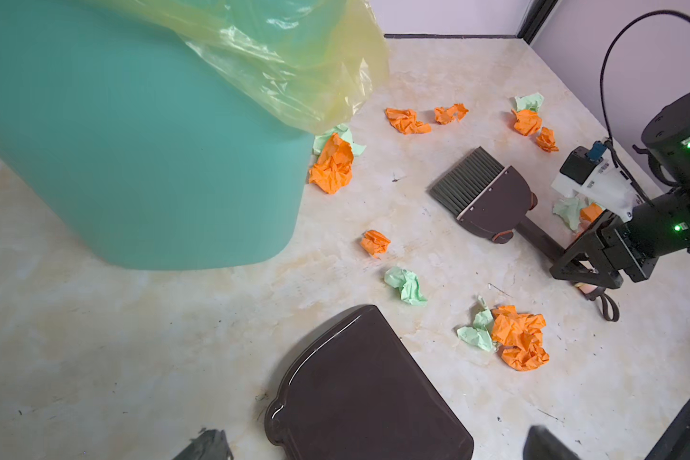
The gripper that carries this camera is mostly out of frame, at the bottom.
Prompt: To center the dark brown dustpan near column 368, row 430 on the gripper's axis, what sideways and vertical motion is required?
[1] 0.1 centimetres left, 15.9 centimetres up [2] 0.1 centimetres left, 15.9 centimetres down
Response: 2

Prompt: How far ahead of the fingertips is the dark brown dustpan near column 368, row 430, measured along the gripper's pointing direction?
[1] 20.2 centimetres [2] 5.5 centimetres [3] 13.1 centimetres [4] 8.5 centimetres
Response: 3

